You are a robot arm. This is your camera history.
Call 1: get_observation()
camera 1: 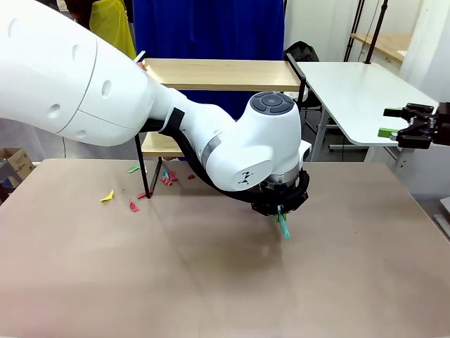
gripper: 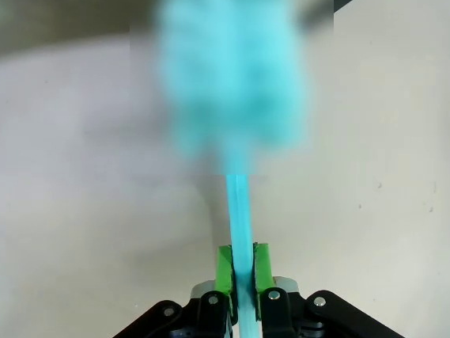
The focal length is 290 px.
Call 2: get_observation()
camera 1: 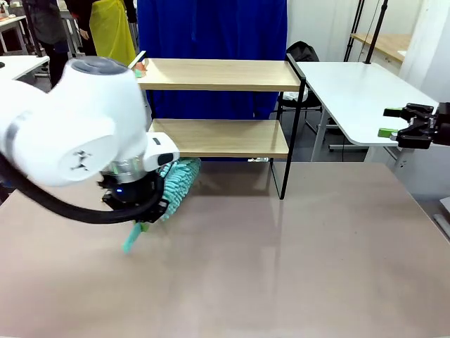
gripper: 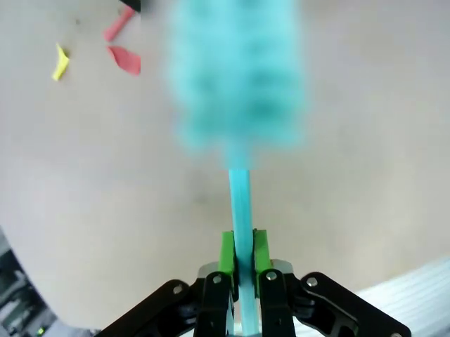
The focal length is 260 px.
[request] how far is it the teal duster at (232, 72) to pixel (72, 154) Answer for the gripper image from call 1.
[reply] I'd say 13.0 centimetres.
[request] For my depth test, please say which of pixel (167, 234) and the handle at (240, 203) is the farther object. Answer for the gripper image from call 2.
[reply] Pixel (167, 234) is the farther one.
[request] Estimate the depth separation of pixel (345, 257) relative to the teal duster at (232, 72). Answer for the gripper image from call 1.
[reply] 11.4 centimetres, approximately.
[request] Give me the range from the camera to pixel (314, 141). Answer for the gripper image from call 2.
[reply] It's 23.4 centimetres away.
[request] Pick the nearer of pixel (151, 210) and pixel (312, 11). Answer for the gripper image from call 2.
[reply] That's pixel (312, 11).
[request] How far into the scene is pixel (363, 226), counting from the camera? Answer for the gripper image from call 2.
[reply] 25.2 centimetres or so.
